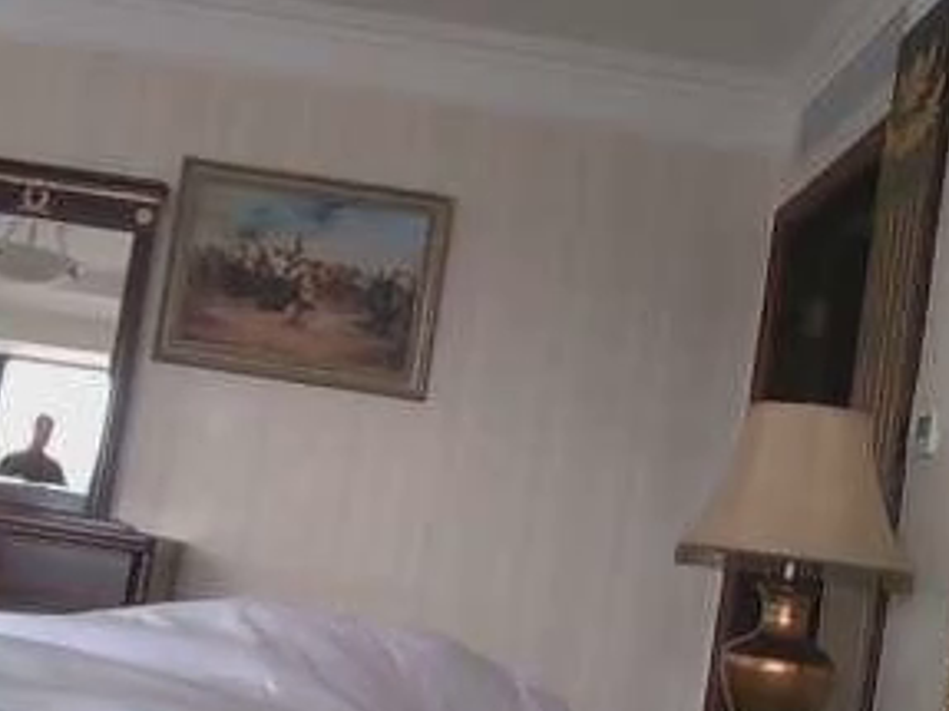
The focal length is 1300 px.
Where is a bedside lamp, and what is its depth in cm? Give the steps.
Position in the image: (798, 501)
Edges: (725, 699), (866, 418)
Span in pixels = √((866 - 725)² + (699 - 418)²) = 314 px
Actual span ≈ 59.0 cm
Depth = focal length × actual span / span in pixels = 1300 × 59.0 / 314 = 244.3 cm
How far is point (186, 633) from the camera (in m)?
1.17
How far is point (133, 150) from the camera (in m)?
3.83
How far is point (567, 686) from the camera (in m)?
3.73
